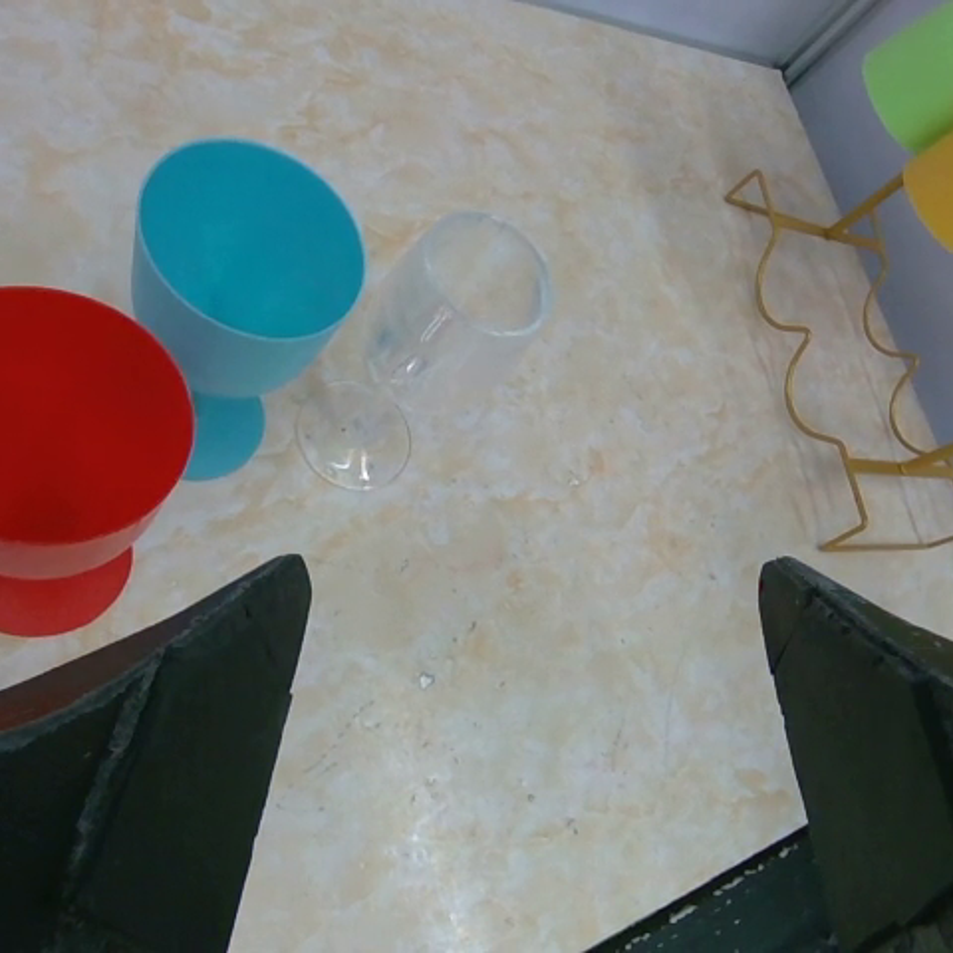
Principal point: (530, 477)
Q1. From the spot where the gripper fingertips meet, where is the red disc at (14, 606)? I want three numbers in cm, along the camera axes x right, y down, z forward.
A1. -23.0, 3.8, 19.3

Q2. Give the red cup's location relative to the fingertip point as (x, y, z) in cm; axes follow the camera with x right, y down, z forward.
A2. -17.4, -4.0, 12.2

